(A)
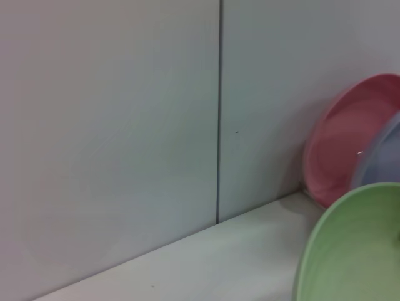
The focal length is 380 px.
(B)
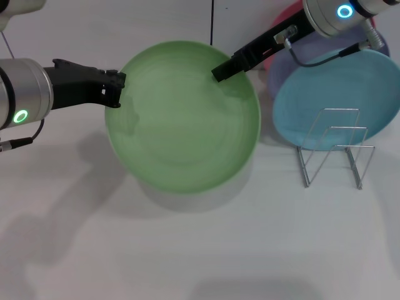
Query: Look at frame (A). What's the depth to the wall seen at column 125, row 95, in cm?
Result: about 37.5 cm
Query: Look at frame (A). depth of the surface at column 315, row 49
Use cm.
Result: about 47.7 cm
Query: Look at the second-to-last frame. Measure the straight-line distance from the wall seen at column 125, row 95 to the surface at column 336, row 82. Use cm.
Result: about 30.4 cm
